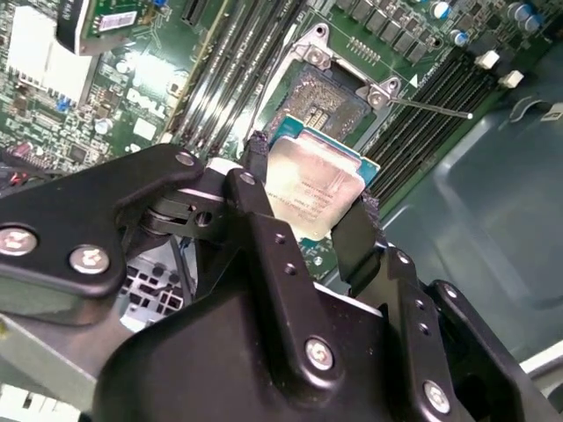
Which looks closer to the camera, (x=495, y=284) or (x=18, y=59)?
(x=495, y=284)

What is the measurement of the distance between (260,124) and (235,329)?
185 millimetres

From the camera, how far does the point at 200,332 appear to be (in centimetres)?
6.2

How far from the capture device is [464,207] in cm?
20.9

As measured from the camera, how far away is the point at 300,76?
21.5 cm

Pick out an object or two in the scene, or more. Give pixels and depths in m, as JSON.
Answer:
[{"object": "cpu", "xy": [319, 195], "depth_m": 0.148}, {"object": "thin metal locking lever", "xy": [431, 107], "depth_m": 0.220}]

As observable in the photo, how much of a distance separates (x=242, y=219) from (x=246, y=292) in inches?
0.88

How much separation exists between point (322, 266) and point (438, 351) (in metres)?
0.23

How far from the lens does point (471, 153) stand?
0.23m

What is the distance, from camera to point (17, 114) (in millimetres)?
239

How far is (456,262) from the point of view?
193 mm

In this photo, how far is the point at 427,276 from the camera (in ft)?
0.68

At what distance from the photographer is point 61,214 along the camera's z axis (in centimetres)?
6.6

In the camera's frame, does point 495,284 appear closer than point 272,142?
No

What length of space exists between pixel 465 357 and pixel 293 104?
0.17 metres

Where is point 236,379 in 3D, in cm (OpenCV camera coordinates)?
(-0.7, 2.8, 5.8)

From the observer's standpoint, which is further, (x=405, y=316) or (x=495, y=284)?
(x=495, y=284)

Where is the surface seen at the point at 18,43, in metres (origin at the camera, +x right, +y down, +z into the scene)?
(-0.156, -0.099, 0.206)
